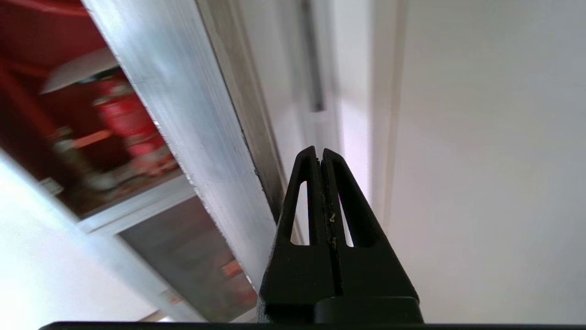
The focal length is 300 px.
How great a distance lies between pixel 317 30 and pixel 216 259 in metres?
0.704

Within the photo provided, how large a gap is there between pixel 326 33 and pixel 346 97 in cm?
15.5

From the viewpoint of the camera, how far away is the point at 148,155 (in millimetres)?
687

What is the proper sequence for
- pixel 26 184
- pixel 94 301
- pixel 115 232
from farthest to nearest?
pixel 94 301, pixel 115 232, pixel 26 184

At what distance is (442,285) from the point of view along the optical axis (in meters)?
0.775

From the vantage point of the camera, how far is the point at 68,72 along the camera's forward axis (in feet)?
1.827

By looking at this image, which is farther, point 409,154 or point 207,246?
point 207,246

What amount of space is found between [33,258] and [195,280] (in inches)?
18.64

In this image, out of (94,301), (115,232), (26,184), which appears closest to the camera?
(26,184)

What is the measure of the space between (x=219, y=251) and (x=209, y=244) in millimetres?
54

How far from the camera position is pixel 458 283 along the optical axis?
2.328 feet

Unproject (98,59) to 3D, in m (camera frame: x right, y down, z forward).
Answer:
(-0.376, -0.203, 0.571)

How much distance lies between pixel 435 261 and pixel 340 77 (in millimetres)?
514

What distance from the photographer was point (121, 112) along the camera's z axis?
60.6 cm

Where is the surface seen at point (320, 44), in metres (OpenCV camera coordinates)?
(0.057, -0.258, 0.633)

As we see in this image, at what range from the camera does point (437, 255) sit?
726 mm

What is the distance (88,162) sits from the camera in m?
0.668

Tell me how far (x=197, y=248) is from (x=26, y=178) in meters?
0.430

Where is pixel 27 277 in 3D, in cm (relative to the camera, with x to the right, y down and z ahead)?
(-80.8, 33.8, 90.3)

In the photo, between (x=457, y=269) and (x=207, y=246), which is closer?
(x=457, y=269)

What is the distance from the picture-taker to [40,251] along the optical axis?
0.877 metres

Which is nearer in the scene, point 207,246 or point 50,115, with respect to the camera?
point 50,115

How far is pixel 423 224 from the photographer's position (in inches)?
28.55
